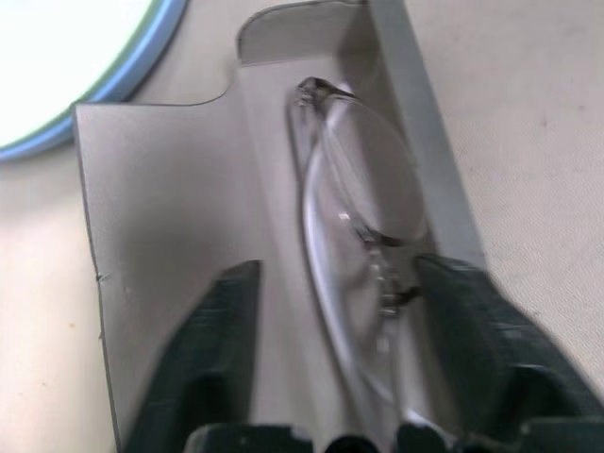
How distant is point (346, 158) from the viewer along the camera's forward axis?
0.133 m

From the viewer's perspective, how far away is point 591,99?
11.8 centimetres

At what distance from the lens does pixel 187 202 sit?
129mm

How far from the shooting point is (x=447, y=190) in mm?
111

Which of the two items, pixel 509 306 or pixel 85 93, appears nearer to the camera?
pixel 509 306

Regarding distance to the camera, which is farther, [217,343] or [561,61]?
[561,61]

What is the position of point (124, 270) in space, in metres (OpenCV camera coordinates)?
(-0.057, 0.014, 0.119)

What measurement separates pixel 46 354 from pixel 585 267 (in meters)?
0.201

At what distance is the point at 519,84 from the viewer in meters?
0.121

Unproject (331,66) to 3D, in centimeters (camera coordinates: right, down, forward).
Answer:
(1.1, -5.9, 13.6)

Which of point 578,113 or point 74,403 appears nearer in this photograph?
point 578,113

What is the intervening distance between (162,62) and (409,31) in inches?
3.77

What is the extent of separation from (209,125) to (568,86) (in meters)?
0.121

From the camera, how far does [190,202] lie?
0.425ft

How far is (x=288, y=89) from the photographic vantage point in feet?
0.449

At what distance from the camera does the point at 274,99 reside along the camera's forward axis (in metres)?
0.137

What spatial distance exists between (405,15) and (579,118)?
65 mm

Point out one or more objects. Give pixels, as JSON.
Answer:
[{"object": "glasses", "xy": [354, 202]}]
